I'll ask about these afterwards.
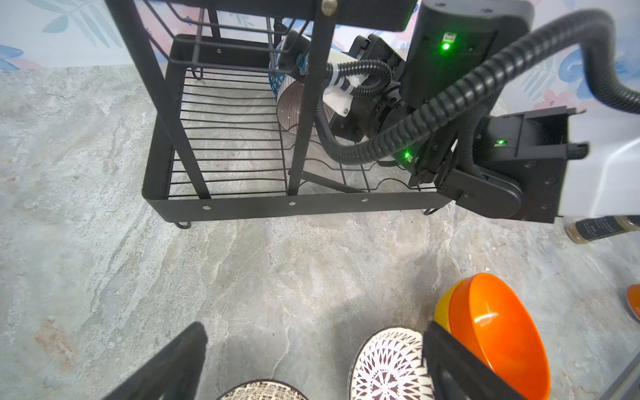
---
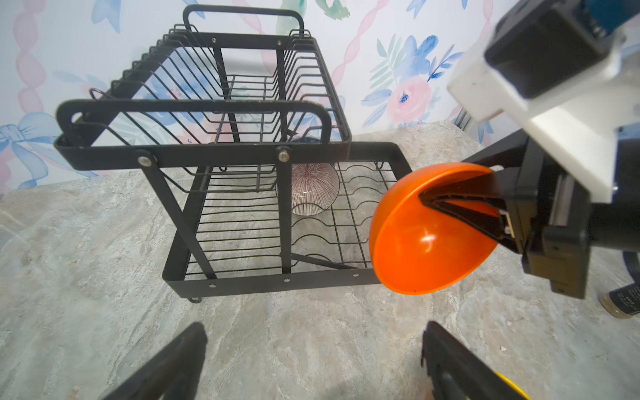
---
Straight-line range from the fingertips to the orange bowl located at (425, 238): 0.163 meters.
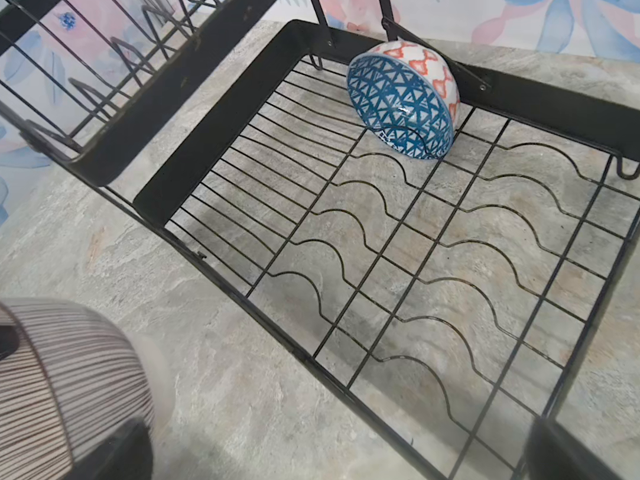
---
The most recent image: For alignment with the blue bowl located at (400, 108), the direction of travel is right.
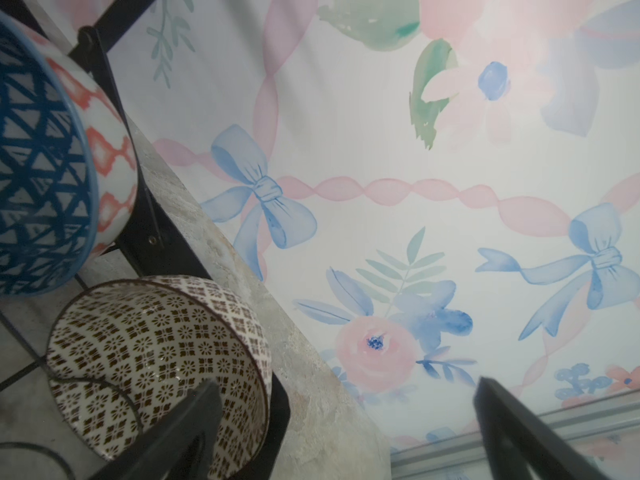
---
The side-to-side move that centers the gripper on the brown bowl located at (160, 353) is 0.128 meters left.
